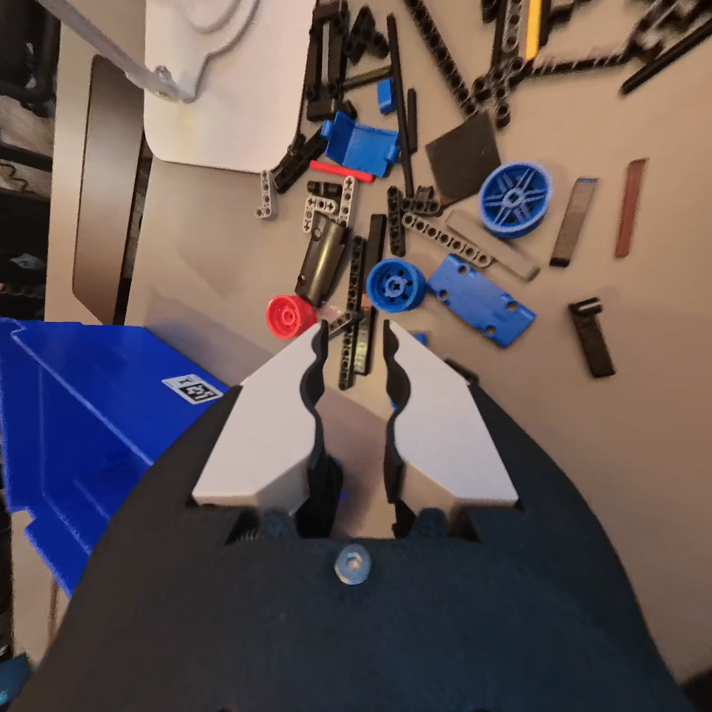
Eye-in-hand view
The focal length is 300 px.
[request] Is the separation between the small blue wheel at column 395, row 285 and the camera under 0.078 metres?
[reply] no
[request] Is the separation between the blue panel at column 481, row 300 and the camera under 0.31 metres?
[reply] yes
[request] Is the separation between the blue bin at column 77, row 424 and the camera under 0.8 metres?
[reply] yes
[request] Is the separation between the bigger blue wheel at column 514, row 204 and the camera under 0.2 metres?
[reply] yes
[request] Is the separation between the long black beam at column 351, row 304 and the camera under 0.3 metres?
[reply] yes
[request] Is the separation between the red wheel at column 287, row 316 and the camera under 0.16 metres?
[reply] no
